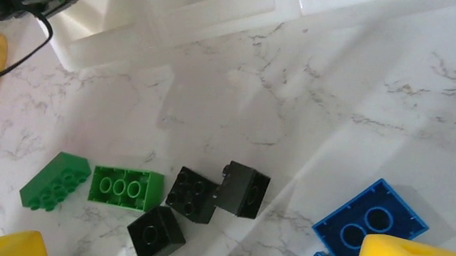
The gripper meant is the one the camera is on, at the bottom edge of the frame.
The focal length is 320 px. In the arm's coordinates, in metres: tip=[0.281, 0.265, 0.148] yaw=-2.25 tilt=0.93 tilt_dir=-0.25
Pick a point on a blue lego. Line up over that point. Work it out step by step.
Blue lego: pixel (376, 211)
Where the gripper would land: (306, 253)
Offset right in the picture ≈ 0.043 m
Offset up in the picture ≈ 0.021 m
Picture right, in the arm's axes = (cos(yaw), sin(yaw)) = (cos(-2.25), sin(-2.25)) = (-0.628, -0.778)
Picture up, in the arm's axes = (-sin(yaw), cos(yaw)) = (0.778, -0.628)
Move = offset right × picture right + offset up × picture up = 0.043 × (-0.628, -0.778) + 0.021 × (0.778, -0.628) = (-0.011, -0.047) m
Goal = tip + move = (0.281, 0.265) + (-0.011, -0.047) = (0.270, 0.218) m
Length of the move = √((-0.011)² + (-0.047)²) = 0.048 m
Lined up before the move (within 0.02 m)? 0.048 ≥ 0.02, so no
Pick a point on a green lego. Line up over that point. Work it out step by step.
Green lego: pixel (66, 171)
Where the gripper would land: (306, 253)
Offset right in the picture ≈ -0.202 m
Offset up in the picture ≈ 0.071 m
Picture right, in the arm's axes = (cos(yaw), sin(yaw)) = (cos(-2.25), sin(-2.25)) = (-0.628, -0.778)
Picture up, in the arm's axes = (-sin(yaw), cos(yaw)) = (0.778, -0.628)
Move = offset right × picture right + offset up × picture up = -0.202 × (-0.628, -0.778) + 0.071 × (0.778, -0.628) = (0.182, 0.113) m
Goal = tip + move = (0.281, 0.265) + (0.182, 0.113) = (0.463, 0.378) m
Length of the move = √(0.182² + 0.113²) = 0.214 m
Lined up before the move (within 0.02 m)? 0.214 ≥ 0.02, so no
